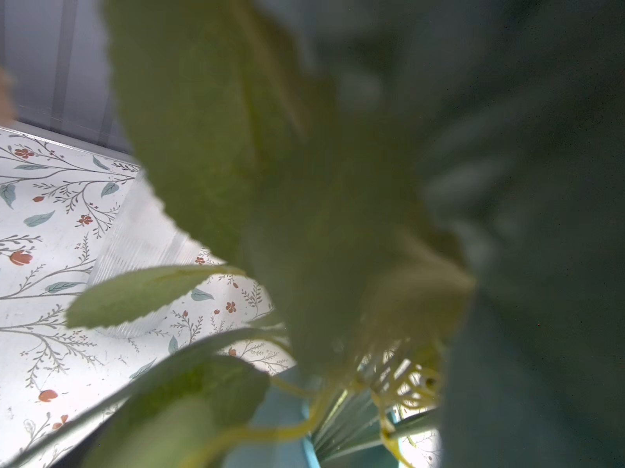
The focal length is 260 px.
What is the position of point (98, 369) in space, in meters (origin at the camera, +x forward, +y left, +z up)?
(0.247, 0.208, -0.122)

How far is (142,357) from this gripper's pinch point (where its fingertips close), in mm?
265

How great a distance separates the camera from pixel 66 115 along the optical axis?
1.223 feet

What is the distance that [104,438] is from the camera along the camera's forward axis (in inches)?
2.55

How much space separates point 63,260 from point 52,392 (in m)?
0.127

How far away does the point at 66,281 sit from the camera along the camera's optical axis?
0.270 m

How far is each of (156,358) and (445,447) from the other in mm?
310

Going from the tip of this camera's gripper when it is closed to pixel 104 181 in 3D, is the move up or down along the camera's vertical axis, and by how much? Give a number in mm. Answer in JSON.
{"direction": "up", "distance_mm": 120}

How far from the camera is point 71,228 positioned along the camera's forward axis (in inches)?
11.95

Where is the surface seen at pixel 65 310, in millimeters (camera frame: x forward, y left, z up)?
(254, 248, -72)

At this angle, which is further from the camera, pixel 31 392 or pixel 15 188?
pixel 15 188

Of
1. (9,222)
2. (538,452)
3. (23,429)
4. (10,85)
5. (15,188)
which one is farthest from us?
(10,85)

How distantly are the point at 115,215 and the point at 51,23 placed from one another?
21.7cm

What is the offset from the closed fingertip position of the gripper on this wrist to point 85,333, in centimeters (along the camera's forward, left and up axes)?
(16.2, 22.4, -4.2)

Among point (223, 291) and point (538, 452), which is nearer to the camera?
point (538, 452)

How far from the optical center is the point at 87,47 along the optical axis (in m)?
0.327

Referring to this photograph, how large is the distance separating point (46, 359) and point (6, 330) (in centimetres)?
4.1

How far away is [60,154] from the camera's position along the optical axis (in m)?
0.346

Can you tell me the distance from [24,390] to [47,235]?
152mm

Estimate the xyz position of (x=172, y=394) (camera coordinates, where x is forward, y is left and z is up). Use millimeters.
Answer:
(76, 41, -44)

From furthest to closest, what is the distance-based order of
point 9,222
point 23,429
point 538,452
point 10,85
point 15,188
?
point 10,85 → point 15,188 → point 9,222 → point 23,429 → point 538,452

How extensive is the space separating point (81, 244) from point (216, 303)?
0.564 feet

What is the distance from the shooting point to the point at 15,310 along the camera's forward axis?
23.3 cm

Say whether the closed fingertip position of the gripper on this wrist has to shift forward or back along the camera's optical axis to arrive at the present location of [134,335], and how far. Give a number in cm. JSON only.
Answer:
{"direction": "forward", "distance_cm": 18.8}

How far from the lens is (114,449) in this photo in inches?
2.55

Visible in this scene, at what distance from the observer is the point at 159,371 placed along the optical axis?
8.4cm

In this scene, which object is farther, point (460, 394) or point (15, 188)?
point (15, 188)
